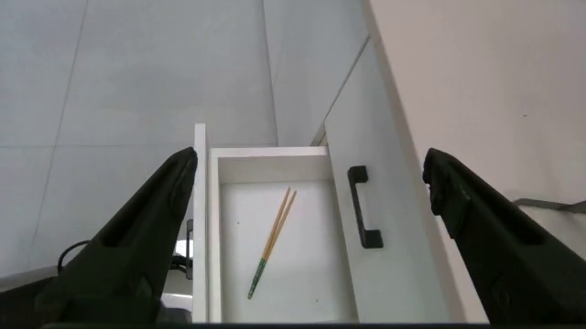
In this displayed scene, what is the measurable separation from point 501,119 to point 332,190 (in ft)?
1.34

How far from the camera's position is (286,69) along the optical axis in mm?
902

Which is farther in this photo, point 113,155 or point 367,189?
point 113,155

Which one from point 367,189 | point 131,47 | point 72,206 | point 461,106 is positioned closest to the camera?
point 461,106

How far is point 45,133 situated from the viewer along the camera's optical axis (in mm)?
1008

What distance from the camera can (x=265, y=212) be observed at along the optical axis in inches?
24.39

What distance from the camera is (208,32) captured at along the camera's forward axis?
4.071 feet

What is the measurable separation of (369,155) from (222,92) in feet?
2.91

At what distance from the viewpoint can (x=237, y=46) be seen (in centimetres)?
123.0

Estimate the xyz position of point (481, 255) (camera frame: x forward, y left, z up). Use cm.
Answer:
(8.9, -5.7, -2.7)

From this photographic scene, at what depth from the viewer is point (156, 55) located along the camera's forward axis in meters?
1.17

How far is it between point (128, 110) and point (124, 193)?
31.3 cm

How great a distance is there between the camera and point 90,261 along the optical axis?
0.07 meters

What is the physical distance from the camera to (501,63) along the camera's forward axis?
1.008 feet

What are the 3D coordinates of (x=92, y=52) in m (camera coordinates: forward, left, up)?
(1.151, 0.765, 0.438)

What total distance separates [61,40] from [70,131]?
1.378 ft

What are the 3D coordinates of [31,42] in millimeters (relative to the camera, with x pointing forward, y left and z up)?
(1144, 991, 474)

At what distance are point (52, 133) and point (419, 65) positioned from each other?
1179 mm

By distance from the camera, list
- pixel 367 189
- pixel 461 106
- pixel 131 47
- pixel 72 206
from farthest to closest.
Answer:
1. pixel 131 47
2. pixel 72 206
3. pixel 367 189
4. pixel 461 106

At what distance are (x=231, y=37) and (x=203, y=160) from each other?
3.087 ft

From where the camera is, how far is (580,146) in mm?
282

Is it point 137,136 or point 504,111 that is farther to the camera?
point 137,136

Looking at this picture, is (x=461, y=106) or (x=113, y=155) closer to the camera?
(x=461, y=106)
